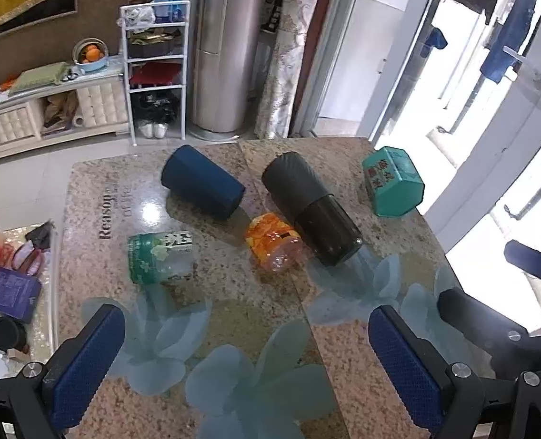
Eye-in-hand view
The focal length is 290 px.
- What's the range from the camera to point [31, 173]? No need to be exact. Spell it out.
- One hundred thirty centimetres.
- Tell me if point [15, 202] is beyond 80 centimetres from the camera. True or false?
- True.
- What's the depth of point [236, 92] in this frame? No need to be exact. Spell it out.
- One hundred fifty-six centimetres.
- For this image, determine the depth of point [136, 154]. No need to be exact. Spell it out.
- Forty-nine centimetres.
- How far back from the lens is point [180, 54]? No need to be exact. Spell it out.
- One hundred twenty-six centimetres.
